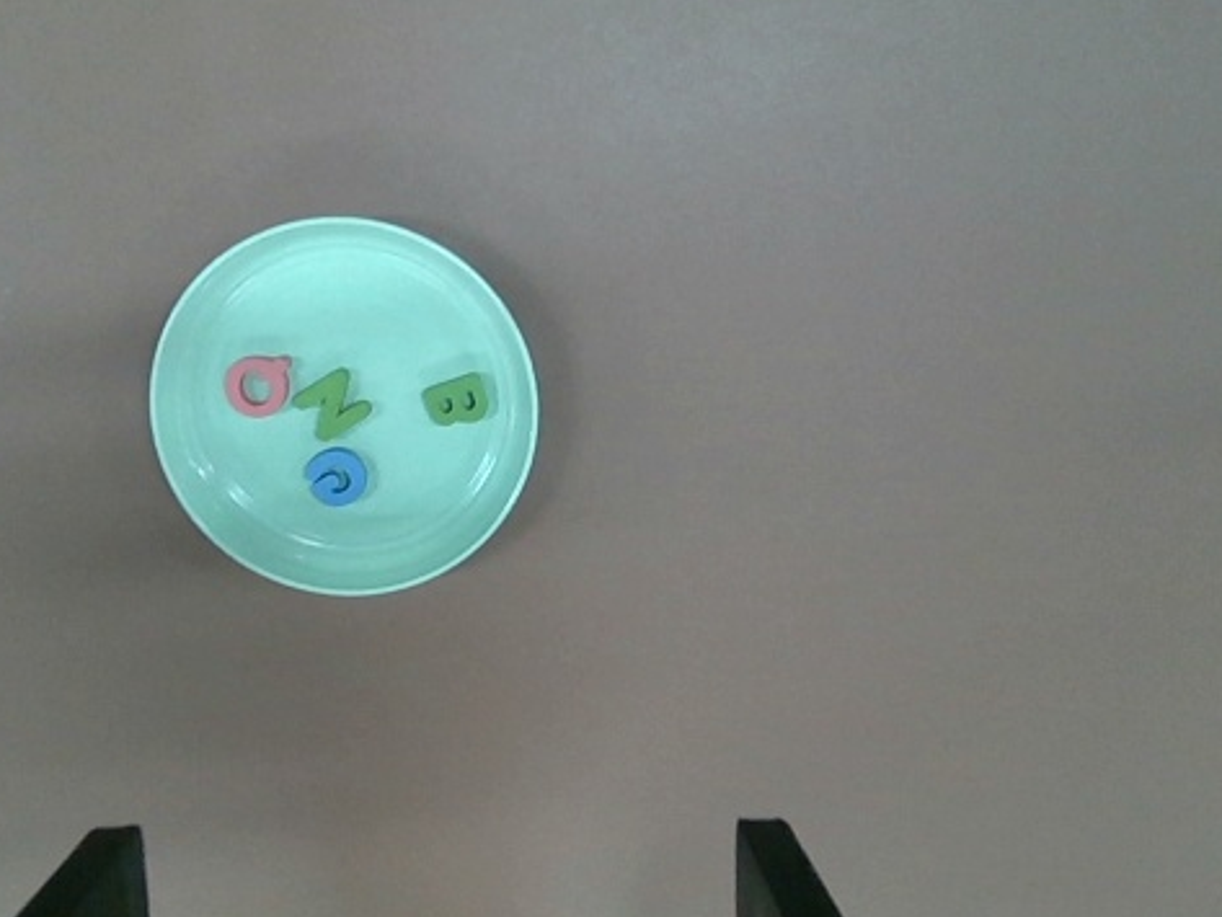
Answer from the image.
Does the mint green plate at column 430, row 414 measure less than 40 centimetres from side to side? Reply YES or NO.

YES

